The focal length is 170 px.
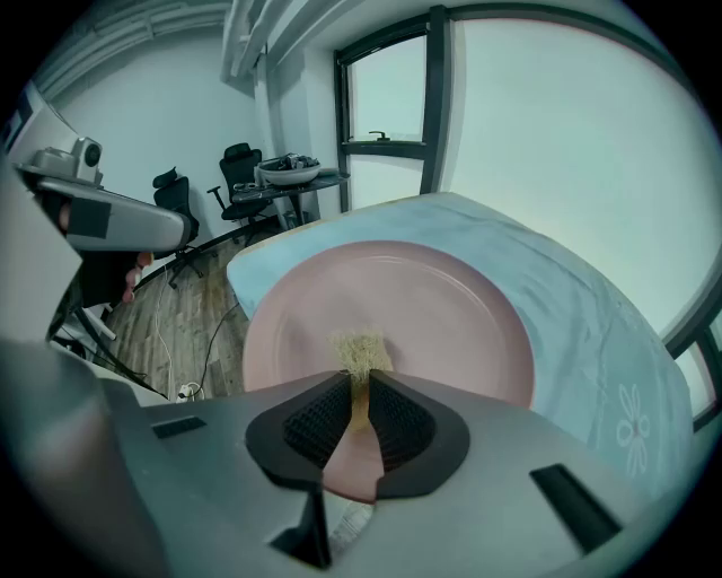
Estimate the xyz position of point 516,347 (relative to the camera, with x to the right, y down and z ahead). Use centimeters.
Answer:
(14.1, 5.4, 11.8)

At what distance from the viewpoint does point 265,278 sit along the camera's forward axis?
0.738 ft

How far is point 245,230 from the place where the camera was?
186.3 cm

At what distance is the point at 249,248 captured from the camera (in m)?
0.291

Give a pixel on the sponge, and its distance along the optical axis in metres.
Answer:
(361, 355), 0.111 metres

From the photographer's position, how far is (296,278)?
185 millimetres

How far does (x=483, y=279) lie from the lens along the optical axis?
174 mm

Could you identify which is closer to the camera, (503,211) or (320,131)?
(503,211)

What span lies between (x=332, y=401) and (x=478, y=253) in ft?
1.047

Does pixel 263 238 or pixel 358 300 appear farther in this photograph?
pixel 263 238

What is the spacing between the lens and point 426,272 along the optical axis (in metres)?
0.210

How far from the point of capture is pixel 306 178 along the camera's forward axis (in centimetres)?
73.6

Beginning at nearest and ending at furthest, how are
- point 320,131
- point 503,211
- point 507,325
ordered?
point 507,325
point 503,211
point 320,131

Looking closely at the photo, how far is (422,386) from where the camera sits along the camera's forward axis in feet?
0.247

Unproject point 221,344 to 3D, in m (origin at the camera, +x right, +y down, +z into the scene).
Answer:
(-0.895, 0.368, 0.890)

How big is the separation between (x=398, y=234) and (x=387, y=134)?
44.14 inches

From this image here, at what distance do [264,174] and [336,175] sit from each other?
41.7 centimetres

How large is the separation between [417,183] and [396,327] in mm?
1057
